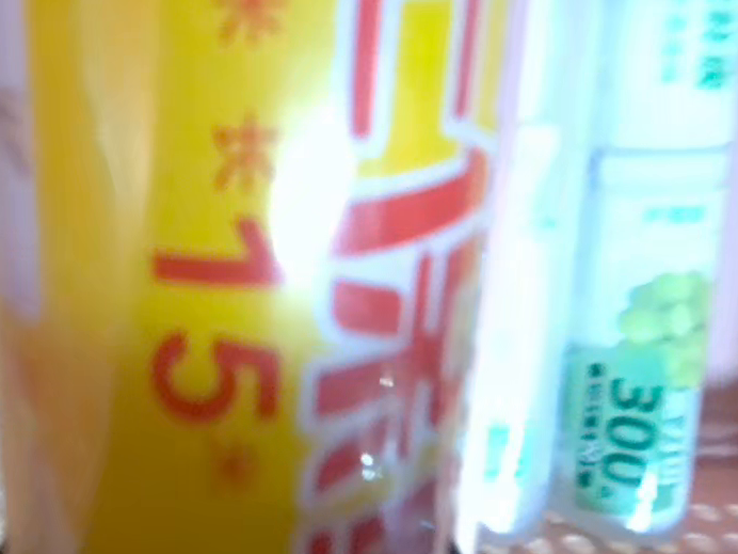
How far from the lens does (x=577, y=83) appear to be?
0.715ft

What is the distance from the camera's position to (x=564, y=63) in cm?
21.3

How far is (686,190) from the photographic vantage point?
0.775ft

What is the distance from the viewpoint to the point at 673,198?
0.24 metres

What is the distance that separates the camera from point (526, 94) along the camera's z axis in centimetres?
21.0
